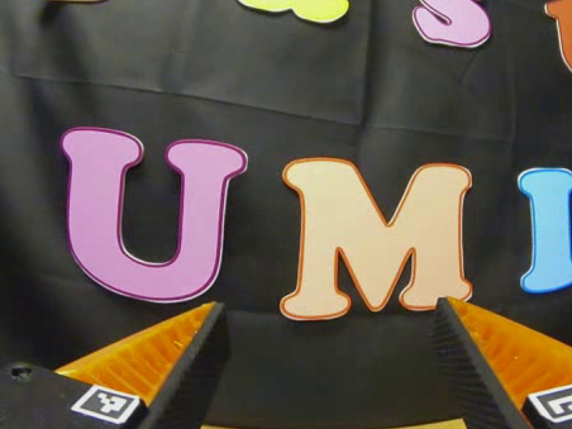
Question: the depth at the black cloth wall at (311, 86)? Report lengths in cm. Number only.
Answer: 65.1

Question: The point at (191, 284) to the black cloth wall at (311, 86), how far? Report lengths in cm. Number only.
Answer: 42.1

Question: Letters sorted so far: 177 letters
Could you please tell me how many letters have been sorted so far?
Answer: 177 letters

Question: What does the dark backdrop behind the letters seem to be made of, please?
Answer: Black fabric

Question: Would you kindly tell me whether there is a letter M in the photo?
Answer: Yes, there is a letter M in the photo.

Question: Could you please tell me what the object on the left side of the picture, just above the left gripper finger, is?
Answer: A purple letter U

